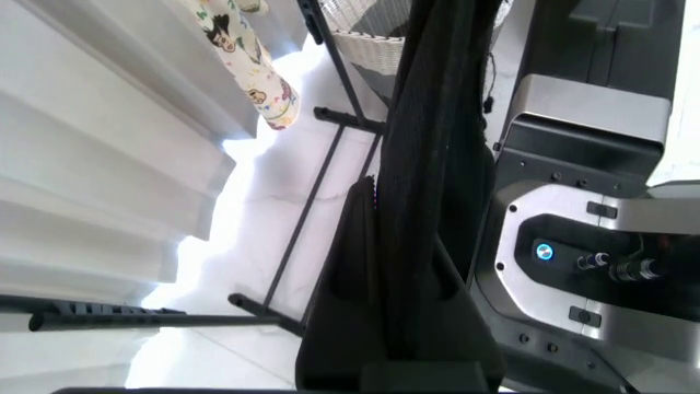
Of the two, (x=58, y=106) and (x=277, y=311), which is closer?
(x=58, y=106)

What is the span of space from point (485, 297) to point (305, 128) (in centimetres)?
110.6

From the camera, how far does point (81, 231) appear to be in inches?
37.10

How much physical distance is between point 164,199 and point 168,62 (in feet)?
1.348

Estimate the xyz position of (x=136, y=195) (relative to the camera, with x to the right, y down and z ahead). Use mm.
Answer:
(-616, -18, 1022)

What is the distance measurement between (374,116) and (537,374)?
106.6 centimetres

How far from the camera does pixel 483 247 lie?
0.364m

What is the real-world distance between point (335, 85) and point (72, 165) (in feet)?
2.925

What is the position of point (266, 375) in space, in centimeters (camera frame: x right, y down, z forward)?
(-24.9, 52.5, 106.9)

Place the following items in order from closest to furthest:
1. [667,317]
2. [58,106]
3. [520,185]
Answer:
[667,317] → [520,185] → [58,106]

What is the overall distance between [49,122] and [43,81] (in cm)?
8.8

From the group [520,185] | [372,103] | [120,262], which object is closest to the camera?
[520,185]

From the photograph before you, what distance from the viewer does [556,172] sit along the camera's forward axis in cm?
38.1

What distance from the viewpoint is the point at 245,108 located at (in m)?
1.314

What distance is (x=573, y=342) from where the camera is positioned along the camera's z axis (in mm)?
333

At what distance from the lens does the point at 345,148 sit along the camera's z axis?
51.28 inches

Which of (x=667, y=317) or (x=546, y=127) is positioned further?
(x=546, y=127)

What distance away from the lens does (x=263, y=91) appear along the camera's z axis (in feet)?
1.931

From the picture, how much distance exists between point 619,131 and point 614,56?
10.3 centimetres

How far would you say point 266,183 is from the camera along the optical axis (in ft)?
4.265

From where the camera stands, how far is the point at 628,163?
0.364 metres

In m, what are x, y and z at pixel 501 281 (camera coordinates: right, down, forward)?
(0.147, 0.077, 0.342)
